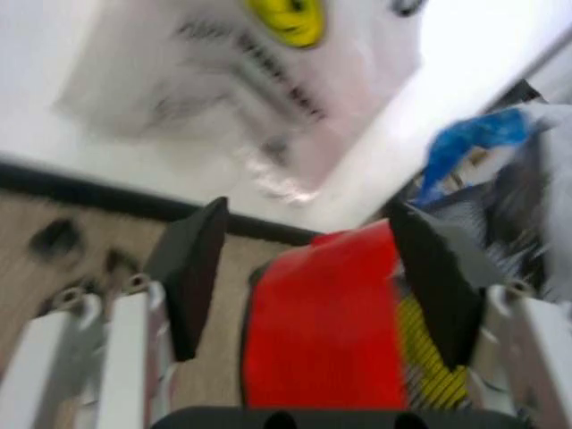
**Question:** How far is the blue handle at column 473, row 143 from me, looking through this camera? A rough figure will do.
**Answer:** Approximately 0.23 metres.

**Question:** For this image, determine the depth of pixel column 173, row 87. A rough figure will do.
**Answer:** About 0.28 metres from the camera.

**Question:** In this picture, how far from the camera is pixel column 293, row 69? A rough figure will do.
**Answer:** Approximately 0.35 metres.

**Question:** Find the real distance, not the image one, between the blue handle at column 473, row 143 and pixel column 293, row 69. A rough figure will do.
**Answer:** Around 0.20 metres, point to point.

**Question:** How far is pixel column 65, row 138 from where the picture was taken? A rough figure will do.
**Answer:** It's about 0.36 metres away.

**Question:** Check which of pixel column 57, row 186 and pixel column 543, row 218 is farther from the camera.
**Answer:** Pixel column 57, row 186 is farther.

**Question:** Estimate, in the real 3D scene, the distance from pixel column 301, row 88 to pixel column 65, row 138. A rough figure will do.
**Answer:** They're about 0.30 metres apart.

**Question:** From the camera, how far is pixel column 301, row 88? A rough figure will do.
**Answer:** Roughly 0.36 metres from the viewpoint.

